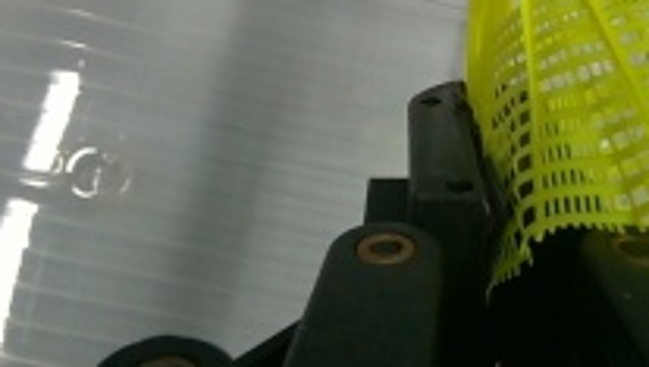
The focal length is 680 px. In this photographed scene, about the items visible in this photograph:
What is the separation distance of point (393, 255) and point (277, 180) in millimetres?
145

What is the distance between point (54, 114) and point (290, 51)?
0.073m

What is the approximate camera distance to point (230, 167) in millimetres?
218

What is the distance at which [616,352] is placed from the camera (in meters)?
0.063

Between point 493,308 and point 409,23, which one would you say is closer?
point 493,308

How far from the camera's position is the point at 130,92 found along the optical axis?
21.7cm

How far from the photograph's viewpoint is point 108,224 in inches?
8.52

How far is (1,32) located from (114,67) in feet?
0.113

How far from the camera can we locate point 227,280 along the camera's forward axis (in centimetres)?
21.8

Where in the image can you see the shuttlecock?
(622, 79)

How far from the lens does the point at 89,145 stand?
216 millimetres

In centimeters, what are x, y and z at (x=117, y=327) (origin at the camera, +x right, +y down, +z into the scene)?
(-6.1, 4.2, 21.6)

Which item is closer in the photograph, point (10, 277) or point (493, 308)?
point (493, 308)

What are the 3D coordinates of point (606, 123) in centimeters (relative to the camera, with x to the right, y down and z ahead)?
(3.4, -0.7, 7.9)

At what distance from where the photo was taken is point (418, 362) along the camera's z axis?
5.9 cm

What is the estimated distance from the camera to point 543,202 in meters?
0.078

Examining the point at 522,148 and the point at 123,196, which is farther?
the point at 123,196
